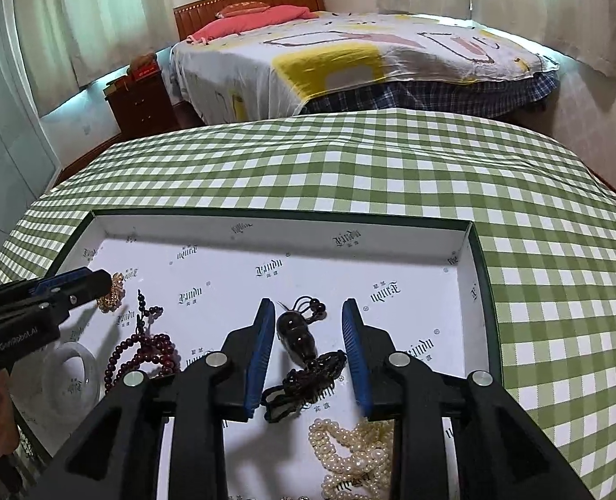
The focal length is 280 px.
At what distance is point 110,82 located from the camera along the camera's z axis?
136.5 centimetres

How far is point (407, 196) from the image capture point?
216mm

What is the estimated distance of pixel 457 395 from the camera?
61mm

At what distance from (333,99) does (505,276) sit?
41.8cm

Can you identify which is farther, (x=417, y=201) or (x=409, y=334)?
(x=417, y=201)

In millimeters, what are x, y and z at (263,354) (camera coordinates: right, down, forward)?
(-14, 34, 85)

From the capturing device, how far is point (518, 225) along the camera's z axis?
7.13 inches

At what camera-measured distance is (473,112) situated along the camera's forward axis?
0.649 metres

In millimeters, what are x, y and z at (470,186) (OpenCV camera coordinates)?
(142, -54, 207)

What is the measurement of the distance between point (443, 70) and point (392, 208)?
557 mm

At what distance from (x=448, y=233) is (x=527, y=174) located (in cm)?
16.5

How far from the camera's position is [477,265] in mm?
132

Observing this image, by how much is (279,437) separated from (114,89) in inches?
87.68

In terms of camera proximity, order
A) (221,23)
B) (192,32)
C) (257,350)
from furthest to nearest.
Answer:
(192,32), (221,23), (257,350)

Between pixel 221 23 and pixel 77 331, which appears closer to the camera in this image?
pixel 77 331

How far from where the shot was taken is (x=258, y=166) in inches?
10.58

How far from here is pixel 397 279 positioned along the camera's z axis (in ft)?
0.549

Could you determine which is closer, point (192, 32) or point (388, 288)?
point (388, 288)

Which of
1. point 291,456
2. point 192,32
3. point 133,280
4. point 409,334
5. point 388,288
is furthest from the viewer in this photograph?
point 192,32

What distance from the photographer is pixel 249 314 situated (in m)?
0.166

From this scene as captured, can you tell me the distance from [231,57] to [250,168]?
446 mm

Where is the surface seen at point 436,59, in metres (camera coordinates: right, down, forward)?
(0.303, -0.443, 0.483)

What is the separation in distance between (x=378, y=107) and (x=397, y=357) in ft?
1.732
